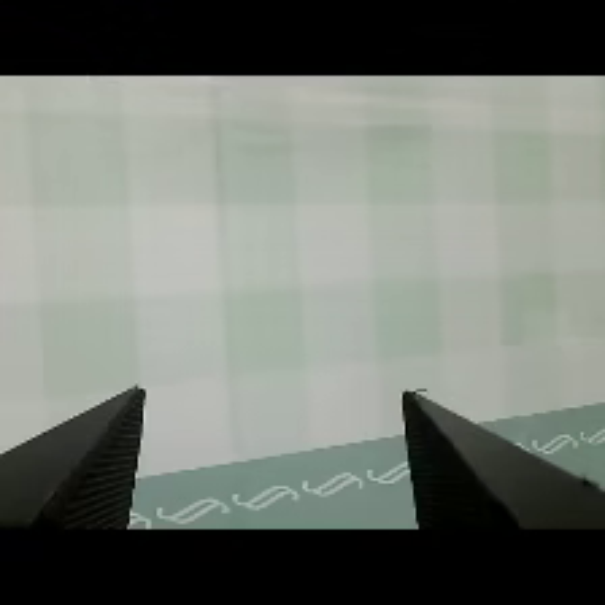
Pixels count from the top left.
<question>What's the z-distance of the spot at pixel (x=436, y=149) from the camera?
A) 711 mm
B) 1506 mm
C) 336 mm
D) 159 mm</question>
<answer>C</answer>
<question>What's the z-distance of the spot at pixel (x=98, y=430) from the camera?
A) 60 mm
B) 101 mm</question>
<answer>B</answer>
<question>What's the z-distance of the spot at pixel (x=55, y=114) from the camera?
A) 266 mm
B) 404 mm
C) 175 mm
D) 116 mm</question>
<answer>A</answer>
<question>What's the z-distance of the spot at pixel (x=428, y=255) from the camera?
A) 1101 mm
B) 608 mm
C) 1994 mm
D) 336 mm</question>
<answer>D</answer>
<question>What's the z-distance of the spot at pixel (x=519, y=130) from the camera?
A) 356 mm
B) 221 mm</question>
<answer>A</answer>
